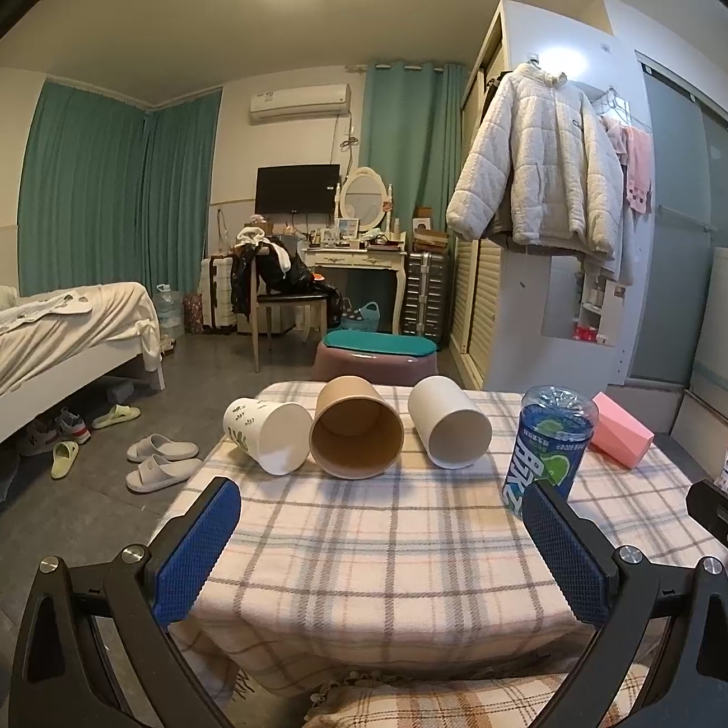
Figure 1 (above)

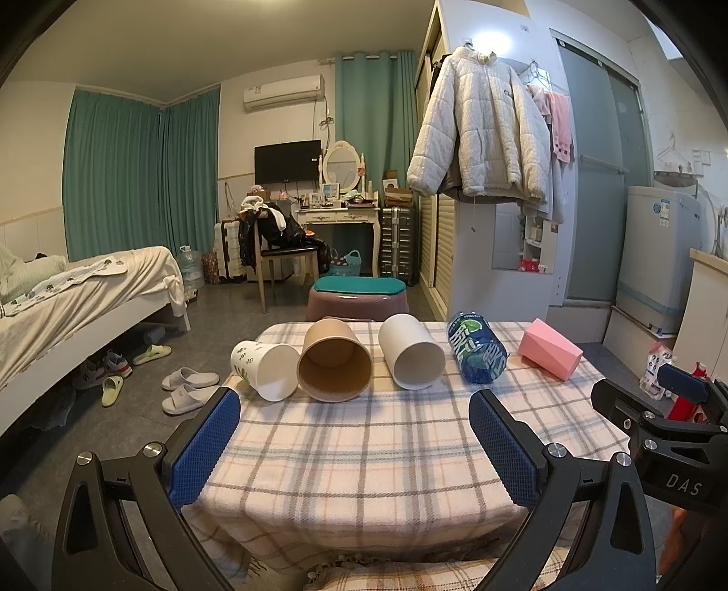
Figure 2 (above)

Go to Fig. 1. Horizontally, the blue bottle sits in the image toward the right.
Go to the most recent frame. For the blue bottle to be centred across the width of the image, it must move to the left.
